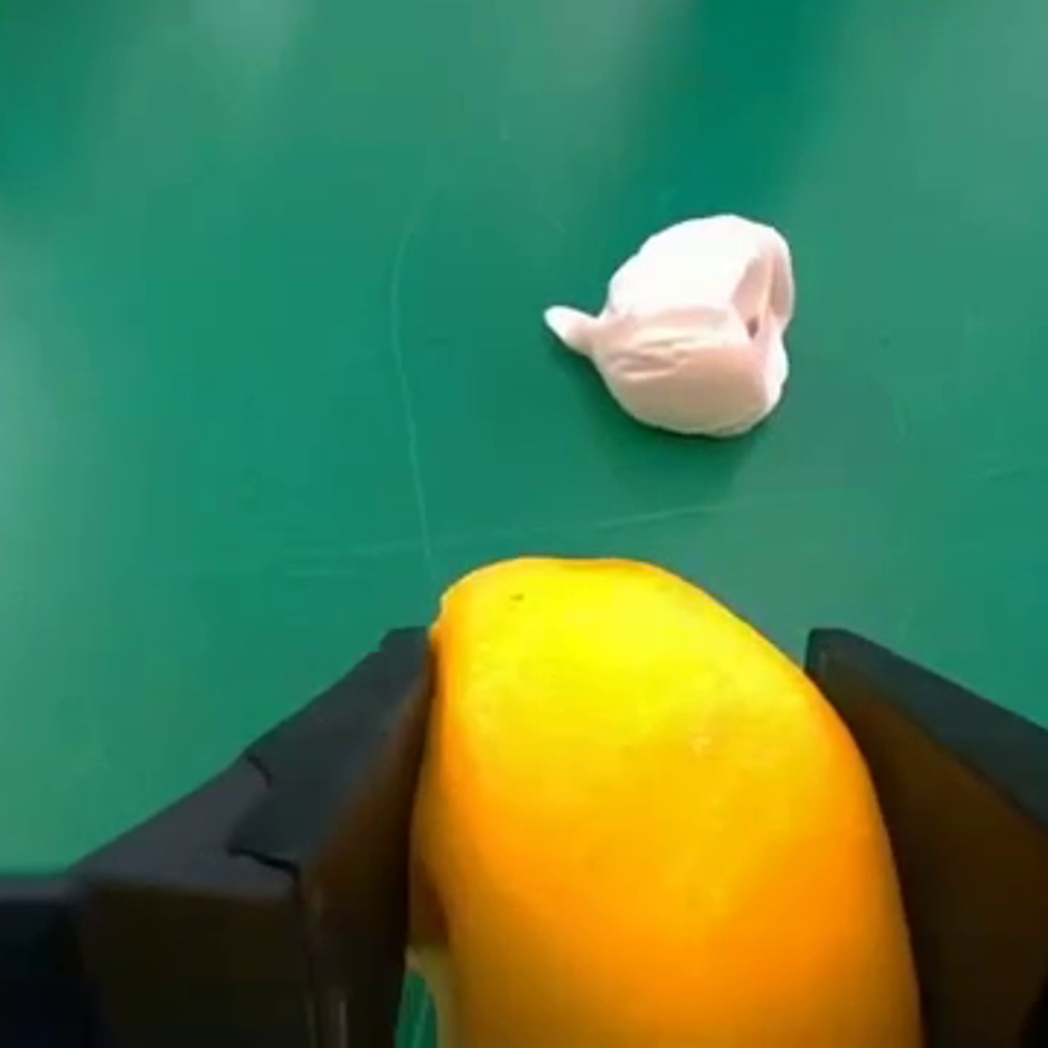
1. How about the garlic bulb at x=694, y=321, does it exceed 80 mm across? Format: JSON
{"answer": false}
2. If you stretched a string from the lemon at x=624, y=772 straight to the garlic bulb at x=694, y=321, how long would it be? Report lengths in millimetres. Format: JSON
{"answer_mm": 84}
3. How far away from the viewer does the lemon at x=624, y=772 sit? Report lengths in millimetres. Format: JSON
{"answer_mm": 82}
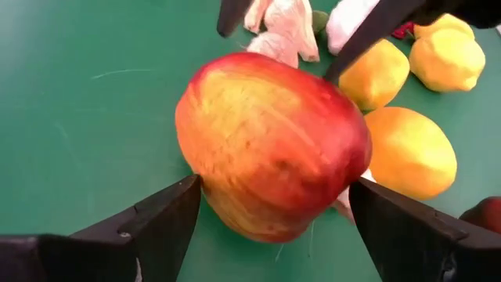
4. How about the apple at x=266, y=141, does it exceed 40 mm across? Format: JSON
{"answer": true}
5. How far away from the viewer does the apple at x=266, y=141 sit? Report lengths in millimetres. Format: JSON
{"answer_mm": 86}
